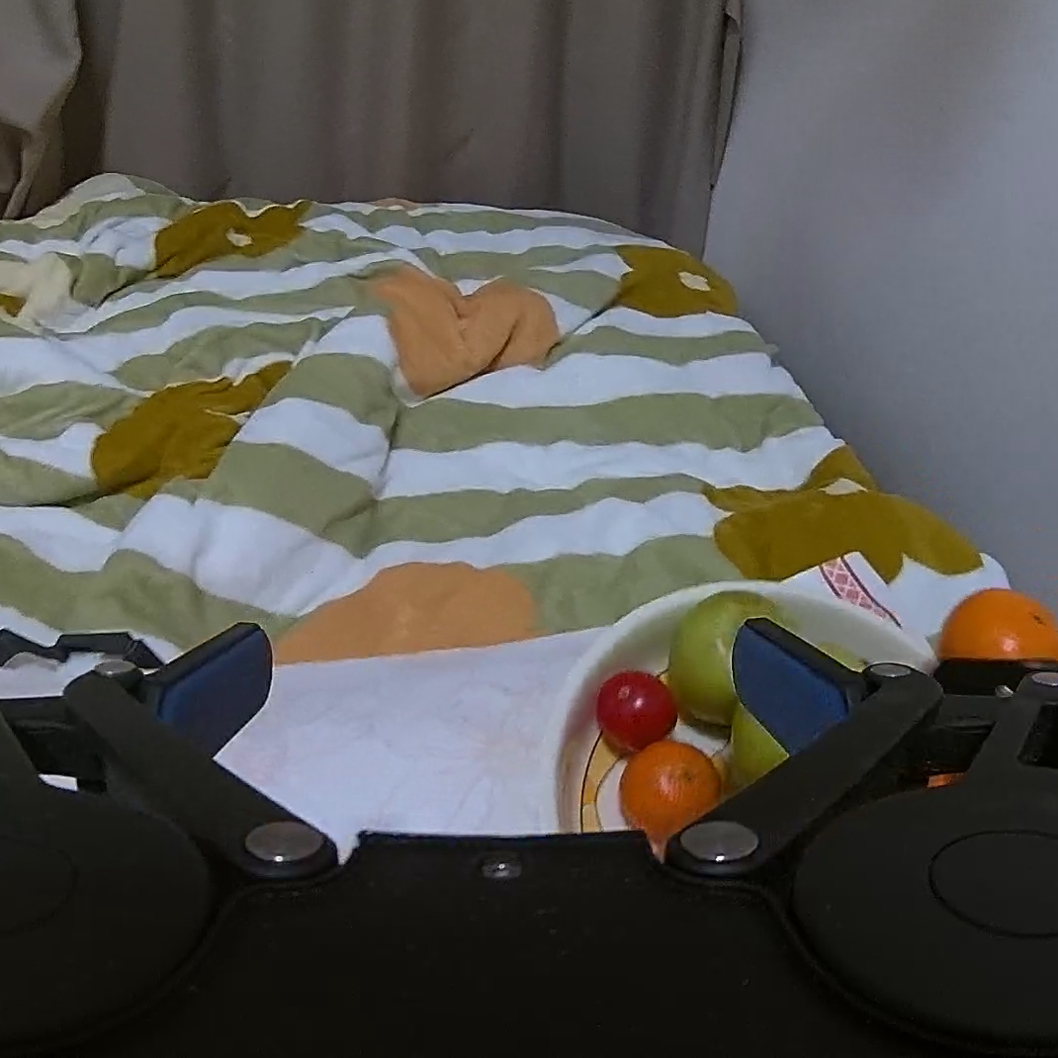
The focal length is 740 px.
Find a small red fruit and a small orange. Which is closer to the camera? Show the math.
Small red fruit: pixel (634, 708), depth ≈ 25.6 cm
Small orange: pixel (668, 784), depth ≈ 23.1 cm
Comparison: 23.1 < 25.6
Closer to the camera: small orange
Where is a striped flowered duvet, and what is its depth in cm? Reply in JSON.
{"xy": [355, 406], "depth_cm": 67.1}
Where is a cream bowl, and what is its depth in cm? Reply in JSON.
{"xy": [607, 654], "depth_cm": 27.1}
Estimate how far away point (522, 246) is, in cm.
105.0
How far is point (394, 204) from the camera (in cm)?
116.0
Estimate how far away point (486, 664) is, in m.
0.321
